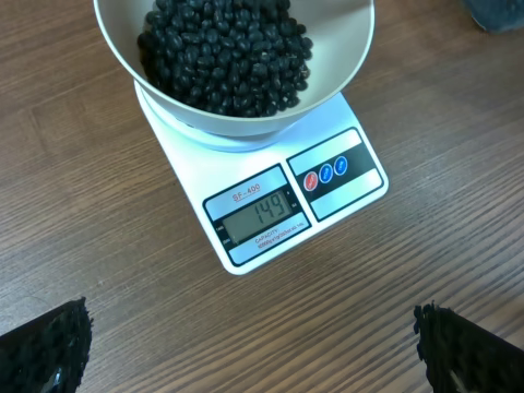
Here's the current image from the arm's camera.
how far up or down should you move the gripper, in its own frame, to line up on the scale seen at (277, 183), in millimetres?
For the arm to point straight at the scale seen at (277, 183), its up/down shift in the gripper's frame is 39 mm down.
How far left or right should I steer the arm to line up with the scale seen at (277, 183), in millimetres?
About 11 mm right.
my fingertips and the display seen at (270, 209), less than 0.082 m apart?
Nope
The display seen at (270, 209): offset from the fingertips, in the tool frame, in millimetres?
The gripper should go 5 mm right, 56 mm down and 170 mm forward.
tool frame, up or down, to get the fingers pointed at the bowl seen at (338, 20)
For pointing at the bowl seen at (338, 20), the required vertical shift in the gripper's frame is up.
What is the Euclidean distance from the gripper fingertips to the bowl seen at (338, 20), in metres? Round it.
0.23 m.
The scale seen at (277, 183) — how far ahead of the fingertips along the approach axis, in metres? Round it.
Roughly 0.18 m ahead of the tips.
